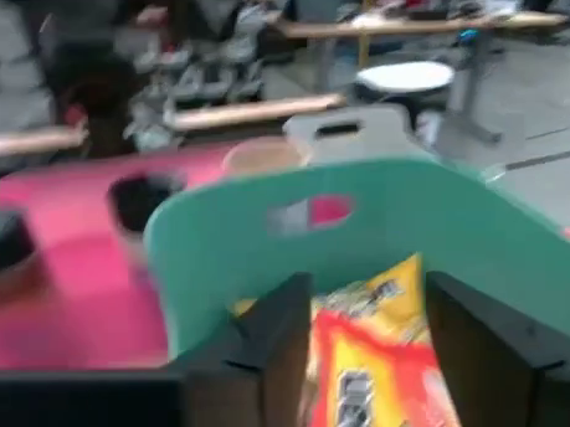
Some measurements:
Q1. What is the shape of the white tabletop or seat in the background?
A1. It is round and flat.

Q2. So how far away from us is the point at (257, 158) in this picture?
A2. 11.3 in.

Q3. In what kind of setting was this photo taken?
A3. A cluttered indoor workspace.

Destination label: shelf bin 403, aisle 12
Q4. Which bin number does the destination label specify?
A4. The label specifies bin 403.

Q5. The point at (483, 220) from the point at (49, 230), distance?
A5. 14.5 in.

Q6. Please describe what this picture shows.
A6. The picture shows a blurry view past dark gripper fingers of a green container with a handle slot holding colourful packets, with a pink surface and a cluttered room behind it.

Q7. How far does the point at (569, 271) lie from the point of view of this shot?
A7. 6.6 in.

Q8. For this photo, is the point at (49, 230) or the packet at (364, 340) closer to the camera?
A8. The packet at (364, 340).

